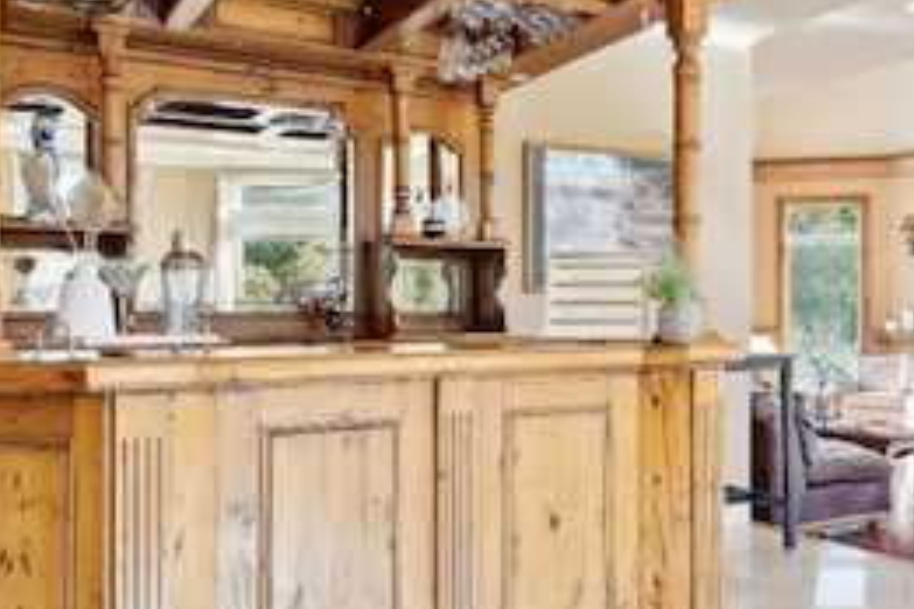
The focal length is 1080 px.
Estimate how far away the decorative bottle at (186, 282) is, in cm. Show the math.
Endpoints: (181, 228), (181, 336)
Actual size ~ 31.8 cm
Apparent size = 336 - 228 = 108 px
Distance = focal length * actual size / apparent size = 1080 * 31.8 / 108 = 318.0 cm
